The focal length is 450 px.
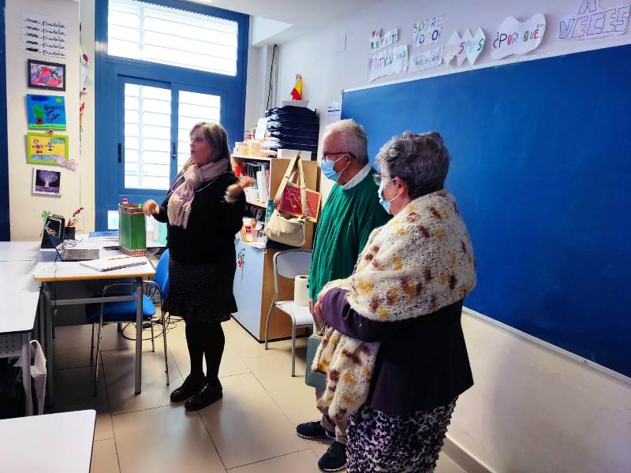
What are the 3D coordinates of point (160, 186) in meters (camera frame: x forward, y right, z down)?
(4.32, -1.49, -0.48)

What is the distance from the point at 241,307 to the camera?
3814mm

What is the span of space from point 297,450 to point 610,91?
6.82ft

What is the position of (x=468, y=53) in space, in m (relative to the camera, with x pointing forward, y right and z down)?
(2.19, 0.75, -0.90)

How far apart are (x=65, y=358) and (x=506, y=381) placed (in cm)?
278

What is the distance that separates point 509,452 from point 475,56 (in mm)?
1826

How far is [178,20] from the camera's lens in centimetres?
415

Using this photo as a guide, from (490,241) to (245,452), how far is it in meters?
1.56

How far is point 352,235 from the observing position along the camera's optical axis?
6.08 feet

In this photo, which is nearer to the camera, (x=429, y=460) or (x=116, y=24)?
(x=429, y=460)

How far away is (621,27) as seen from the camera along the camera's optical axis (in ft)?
5.11

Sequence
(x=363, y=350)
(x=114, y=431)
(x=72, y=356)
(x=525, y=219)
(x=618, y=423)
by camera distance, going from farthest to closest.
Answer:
(x=72, y=356) > (x=114, y=431) > (x=525, y=219) > (x=618, y=423) > (x=363, y=350)

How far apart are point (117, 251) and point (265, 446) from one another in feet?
5.06

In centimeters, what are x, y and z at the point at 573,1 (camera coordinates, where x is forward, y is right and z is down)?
(172, 99, -90)

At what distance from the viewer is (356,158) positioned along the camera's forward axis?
1923 mm

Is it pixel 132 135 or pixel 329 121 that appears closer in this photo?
pixel 329 121

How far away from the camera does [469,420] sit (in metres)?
2.17

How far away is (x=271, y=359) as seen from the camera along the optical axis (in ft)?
10.7

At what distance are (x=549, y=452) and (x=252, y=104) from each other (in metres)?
3.88

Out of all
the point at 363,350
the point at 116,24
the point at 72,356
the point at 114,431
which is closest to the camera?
the point at 363,350

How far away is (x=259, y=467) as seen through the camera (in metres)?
2.12

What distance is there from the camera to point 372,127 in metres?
2.80

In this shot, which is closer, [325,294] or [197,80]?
[325,294]
